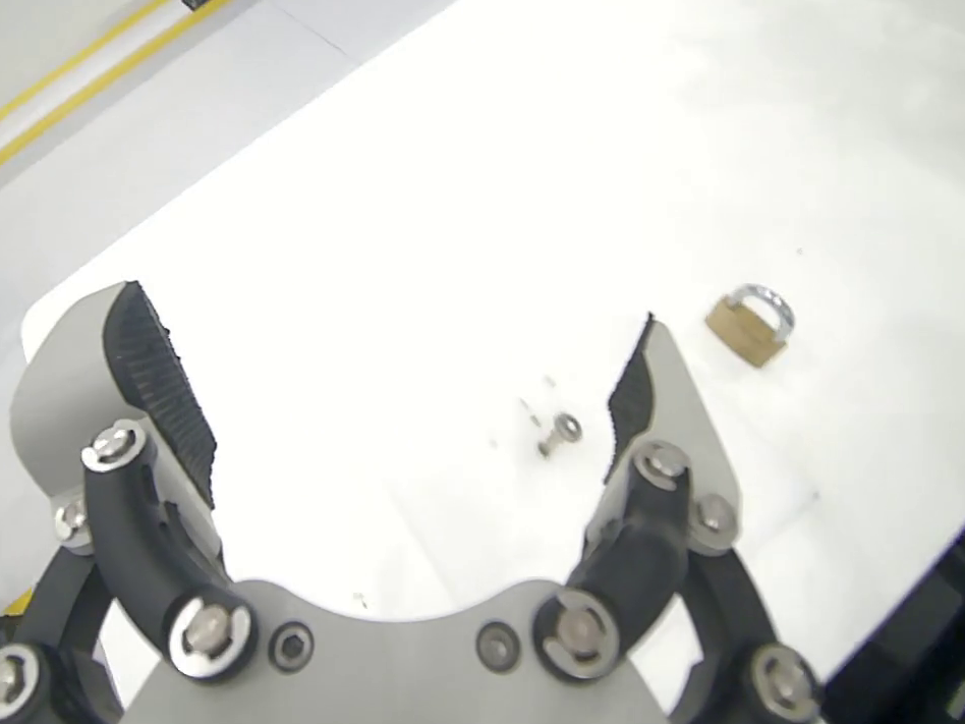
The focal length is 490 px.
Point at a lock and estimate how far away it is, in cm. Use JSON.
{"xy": [748, 326], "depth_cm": 28.7}
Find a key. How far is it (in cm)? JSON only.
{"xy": [557, 435], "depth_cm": 31.5}
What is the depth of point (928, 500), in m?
0.251
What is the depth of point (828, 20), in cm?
41.1
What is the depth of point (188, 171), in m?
1.437
